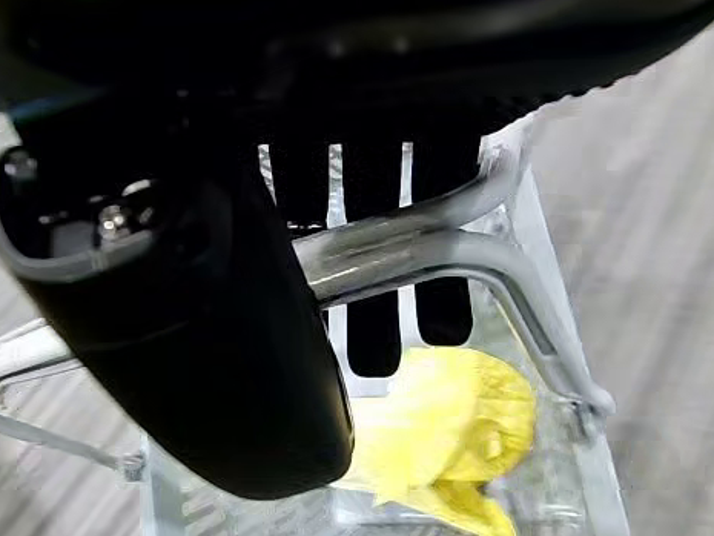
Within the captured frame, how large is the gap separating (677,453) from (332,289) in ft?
2.079

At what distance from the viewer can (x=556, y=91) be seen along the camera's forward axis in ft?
0.216

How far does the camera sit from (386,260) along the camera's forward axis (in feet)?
0.311

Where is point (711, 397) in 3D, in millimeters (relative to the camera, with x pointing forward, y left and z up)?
(576, -428, -157)

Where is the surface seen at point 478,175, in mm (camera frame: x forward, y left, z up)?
(98, -25, 19)

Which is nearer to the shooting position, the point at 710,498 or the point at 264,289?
the point at 264,289

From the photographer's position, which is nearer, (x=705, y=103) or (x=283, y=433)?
(x=283, y=433)

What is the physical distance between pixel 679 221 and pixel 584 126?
0.257 metres

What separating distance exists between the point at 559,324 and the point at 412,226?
2.43 inches

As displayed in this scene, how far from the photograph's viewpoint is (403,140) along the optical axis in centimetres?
8.9

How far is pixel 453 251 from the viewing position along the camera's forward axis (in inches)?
3.86

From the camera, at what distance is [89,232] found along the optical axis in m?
0.054

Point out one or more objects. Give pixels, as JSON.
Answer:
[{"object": "metal handle", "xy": [429, 246]}]

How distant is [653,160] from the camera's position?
0.789 metres

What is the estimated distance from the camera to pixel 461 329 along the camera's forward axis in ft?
0.437

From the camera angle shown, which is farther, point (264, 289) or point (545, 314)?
point (545, 314)

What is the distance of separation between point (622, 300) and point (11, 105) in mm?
753

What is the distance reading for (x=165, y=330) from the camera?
0.055 metres
